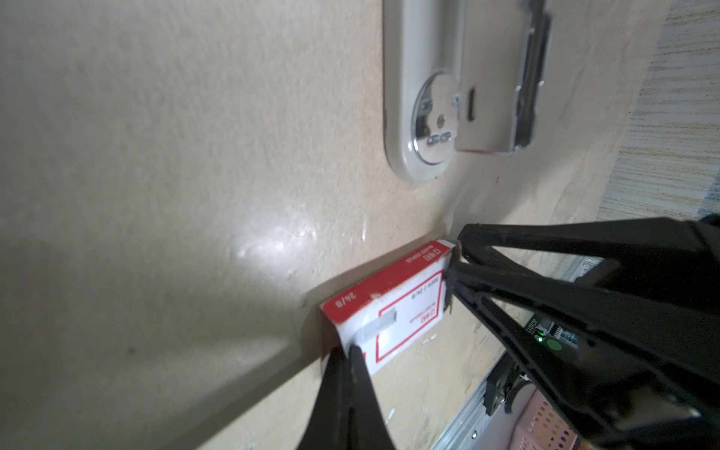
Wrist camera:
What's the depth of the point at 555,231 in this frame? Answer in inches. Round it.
4 inches or so.
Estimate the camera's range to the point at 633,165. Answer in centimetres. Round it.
Somewhere near 43 centimetres.
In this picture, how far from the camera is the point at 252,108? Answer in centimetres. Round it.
The depth is 6 centimetres.
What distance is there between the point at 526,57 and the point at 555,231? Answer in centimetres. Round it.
Straight line: 8 centimetres.
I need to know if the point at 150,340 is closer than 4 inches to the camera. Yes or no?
yes
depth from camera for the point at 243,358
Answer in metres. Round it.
Close to 0.08 metres.
